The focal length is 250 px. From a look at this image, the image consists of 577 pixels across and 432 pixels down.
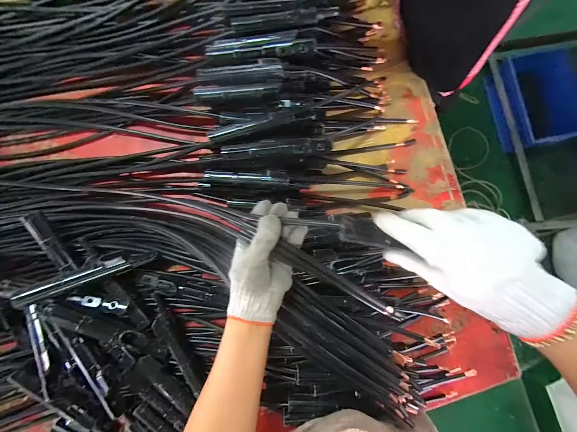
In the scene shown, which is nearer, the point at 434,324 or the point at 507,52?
the point at 434,324

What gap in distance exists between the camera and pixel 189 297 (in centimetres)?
44.7

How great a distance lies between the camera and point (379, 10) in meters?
0.593

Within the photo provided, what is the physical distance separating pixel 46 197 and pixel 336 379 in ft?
2.062

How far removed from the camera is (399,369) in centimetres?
39.1

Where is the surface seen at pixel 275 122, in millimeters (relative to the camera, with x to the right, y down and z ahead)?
(-22, -164, 438)

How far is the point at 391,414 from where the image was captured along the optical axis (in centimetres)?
40.8

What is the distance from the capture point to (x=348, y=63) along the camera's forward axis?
0.542m

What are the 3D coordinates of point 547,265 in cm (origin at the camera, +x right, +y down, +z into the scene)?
(151.6, 29.0, 146.7)

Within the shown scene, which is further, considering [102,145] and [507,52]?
[507,52]

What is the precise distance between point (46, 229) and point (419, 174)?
0.727 metres

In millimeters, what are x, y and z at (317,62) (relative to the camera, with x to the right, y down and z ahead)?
(59, -313, 510)

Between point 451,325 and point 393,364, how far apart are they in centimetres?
22.2

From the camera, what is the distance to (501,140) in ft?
4.683

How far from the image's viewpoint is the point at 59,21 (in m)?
0.525

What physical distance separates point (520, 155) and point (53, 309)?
193.7 cm

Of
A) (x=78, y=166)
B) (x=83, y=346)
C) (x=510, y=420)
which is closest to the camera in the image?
(x=83, y=346)

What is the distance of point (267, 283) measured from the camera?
316 mm

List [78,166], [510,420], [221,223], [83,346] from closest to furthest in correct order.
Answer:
[221,223], [83,346], [78,166], [510,420]

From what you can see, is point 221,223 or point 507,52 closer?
point 221,223

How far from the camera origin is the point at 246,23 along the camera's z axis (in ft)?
1.508

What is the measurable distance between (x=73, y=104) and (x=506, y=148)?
6.214 ft

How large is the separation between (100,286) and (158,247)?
4.57 inches
